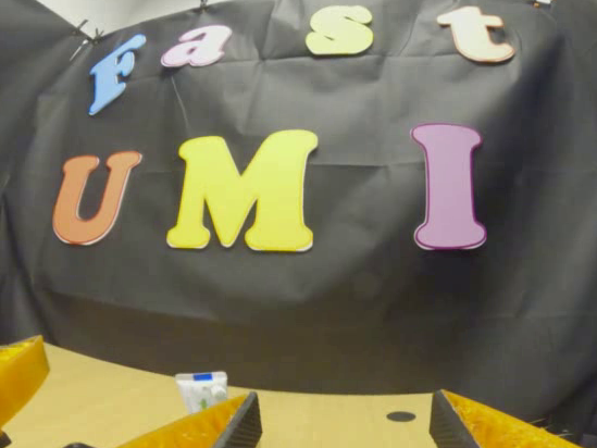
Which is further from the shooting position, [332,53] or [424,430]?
[332,53]

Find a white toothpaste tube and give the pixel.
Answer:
(202, 390)

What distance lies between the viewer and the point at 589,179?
2.011 feet

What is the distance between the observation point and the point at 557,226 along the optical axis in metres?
0.620

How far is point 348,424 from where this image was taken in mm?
526

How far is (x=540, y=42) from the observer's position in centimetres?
73.4

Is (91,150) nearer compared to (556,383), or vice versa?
(556,383)

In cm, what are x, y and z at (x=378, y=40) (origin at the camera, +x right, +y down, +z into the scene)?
(21.5, -62.4, 88.8)

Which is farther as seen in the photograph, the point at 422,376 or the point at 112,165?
the point at 112,165

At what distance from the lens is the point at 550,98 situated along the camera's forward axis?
2.294ft

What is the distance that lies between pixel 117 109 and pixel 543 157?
1306 millimetres

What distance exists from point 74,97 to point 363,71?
116.3 cm

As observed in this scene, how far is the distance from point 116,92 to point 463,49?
1.167 meters

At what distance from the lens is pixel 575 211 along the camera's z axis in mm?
610

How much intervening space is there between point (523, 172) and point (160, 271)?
915 millimetres

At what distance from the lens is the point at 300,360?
0.714 metres

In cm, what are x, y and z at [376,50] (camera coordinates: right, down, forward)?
(20.6, -57.6, 88.2)

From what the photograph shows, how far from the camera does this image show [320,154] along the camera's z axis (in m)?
0.816
